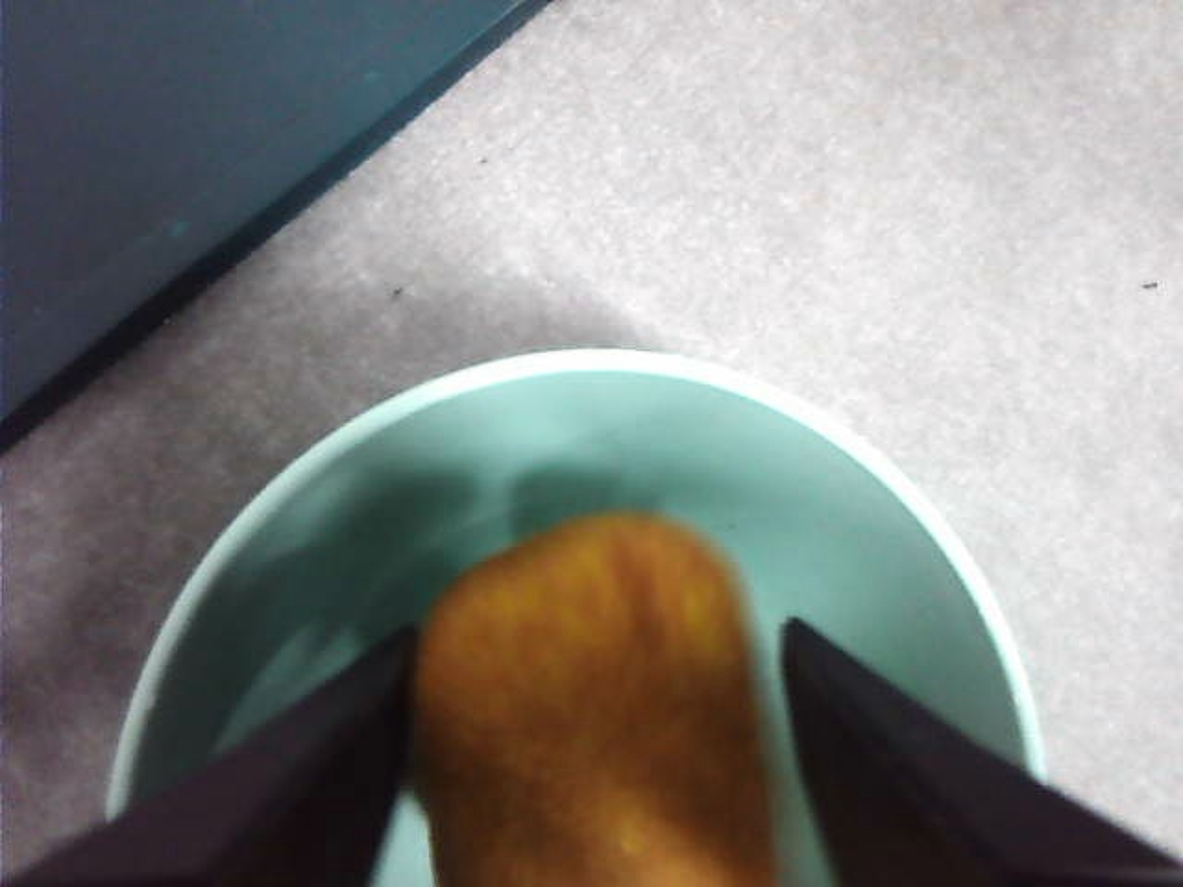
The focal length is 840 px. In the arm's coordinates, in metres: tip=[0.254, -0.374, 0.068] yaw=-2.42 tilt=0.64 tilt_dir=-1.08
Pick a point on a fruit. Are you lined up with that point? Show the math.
Fruit: pixel (592, 741)
Spot straight below the gripper: (612, 646)
Error right in the image ≈ -0.006 m
Error up in the image ≈ -0.012 m
Image right, in the arm's axes = (cos(yaw), sin(yaw)) = (cos(-2.42), sin(-2.42)) = (-0.751, -0.661)
Image up, in the arm's axes = (-sin(yaw), cos(yaw)) = (0.661, -0.751)
Move = error right × image right + error up × image up = -0.006 × (-0.751, -0.661) + (-0.012) × (0.661, -0.751) = (-0.003, 0.013) m
Goal = tip + move = (0.254, -0.374) + (-0.003, 0.013) = (0.251, -0.361) m
Length of the move = √((-0.003)² + 0.013²) = 0.013 m
Lined up (within 0.02 m)? 0.013 < 0.02, so yes
